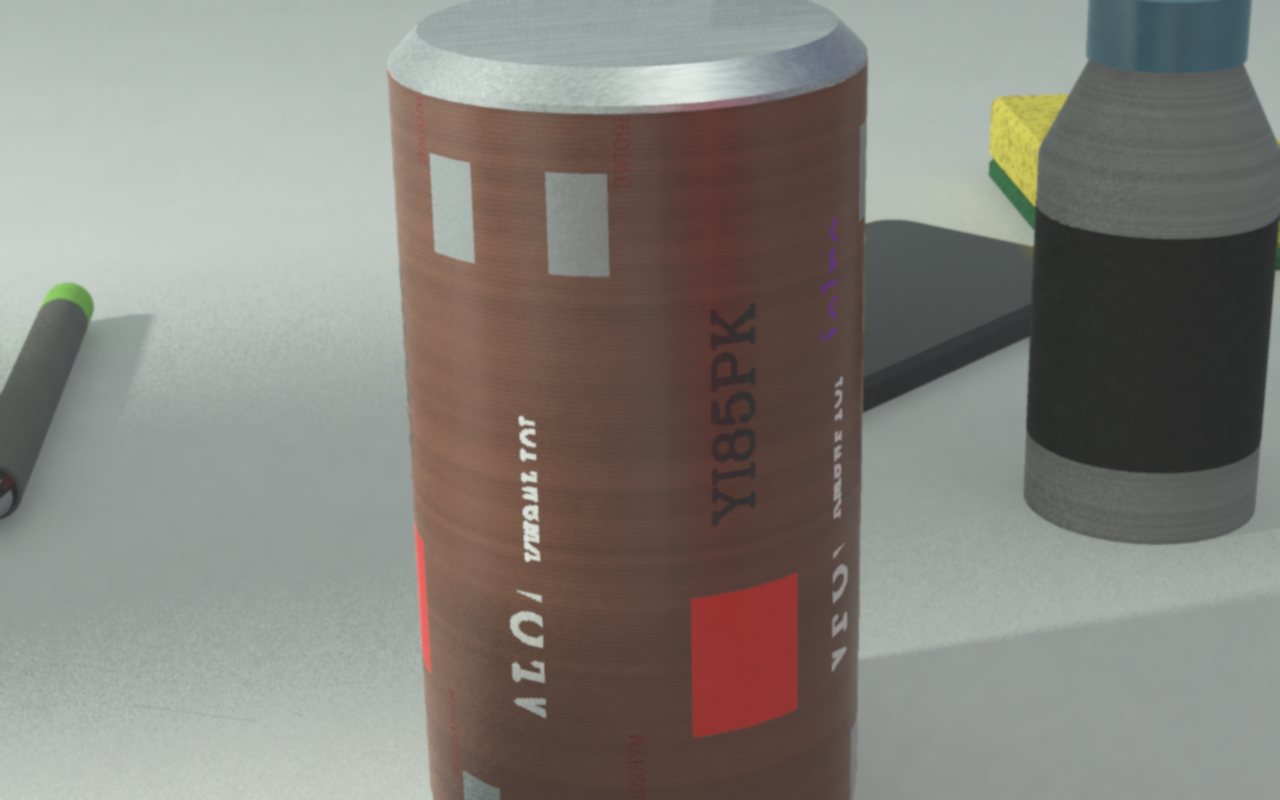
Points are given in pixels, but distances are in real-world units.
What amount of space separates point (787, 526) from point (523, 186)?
61 millimetres

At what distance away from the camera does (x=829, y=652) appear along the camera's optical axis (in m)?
0.323

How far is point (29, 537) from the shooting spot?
452mm

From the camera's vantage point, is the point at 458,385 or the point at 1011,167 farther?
the point at 1011,167

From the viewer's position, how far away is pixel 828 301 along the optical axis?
30.3cm

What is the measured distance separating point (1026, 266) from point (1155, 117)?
0.168 m

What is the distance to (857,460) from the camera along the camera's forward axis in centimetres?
32.3

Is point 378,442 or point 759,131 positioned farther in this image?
point 378,442

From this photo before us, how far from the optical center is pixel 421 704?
383 millimetres

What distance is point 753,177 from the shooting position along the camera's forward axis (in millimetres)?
288

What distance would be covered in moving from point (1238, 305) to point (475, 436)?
0.596 feet

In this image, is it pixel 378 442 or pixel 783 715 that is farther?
pixel 378 442

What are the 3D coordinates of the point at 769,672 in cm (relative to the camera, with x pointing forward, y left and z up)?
(31.4, -1.8, -3.8)

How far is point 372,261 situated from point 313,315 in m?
0.048

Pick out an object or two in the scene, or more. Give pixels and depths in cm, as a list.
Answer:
- can (635,394): 29.4 cm

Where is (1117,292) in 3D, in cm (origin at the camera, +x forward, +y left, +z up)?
(42.3, -9.0, 2.0)

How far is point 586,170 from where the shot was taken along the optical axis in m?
0.284

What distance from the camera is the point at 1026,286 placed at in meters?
0.566
